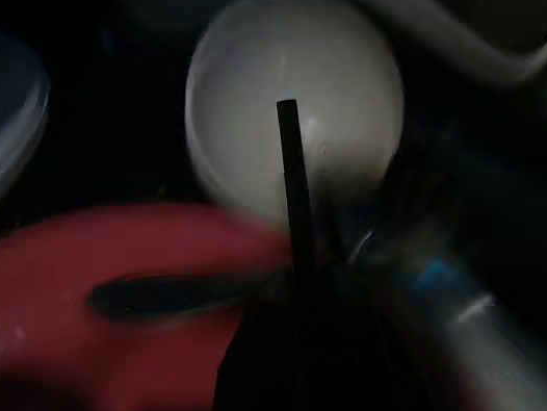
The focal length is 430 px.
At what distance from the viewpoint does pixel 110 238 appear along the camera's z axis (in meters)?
0.137

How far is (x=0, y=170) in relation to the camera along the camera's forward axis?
0.584 ft

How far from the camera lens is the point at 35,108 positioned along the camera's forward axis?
0.643 feet

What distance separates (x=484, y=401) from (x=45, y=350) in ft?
0.410

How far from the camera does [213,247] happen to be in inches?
5.15

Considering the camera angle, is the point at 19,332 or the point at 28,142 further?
the point at 28,142

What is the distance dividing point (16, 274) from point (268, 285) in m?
0.096

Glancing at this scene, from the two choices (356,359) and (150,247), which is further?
(150,247)

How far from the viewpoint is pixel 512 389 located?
0.111 m

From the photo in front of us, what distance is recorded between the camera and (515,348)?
4.63 inches

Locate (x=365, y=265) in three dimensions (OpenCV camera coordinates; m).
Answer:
(0.027, 0.018, 0.126)

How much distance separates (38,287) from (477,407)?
0.452 feet

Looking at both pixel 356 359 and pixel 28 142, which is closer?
pixel 356 359

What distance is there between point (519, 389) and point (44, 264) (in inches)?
5.77

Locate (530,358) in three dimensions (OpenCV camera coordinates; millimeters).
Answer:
(71, 42, 116)

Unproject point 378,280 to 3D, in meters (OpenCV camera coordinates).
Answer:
(0.030, 0.022, 0.124)

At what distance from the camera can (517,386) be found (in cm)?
11.1

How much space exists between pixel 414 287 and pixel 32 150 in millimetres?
174

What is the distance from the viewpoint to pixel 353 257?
0.403 feet

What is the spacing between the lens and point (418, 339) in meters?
0.115

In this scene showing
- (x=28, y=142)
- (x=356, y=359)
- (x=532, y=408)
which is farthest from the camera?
(x=28, y=142)

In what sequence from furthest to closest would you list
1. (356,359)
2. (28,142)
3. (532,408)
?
(28,142), (532,408), (356,359)

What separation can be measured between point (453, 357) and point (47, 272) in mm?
129
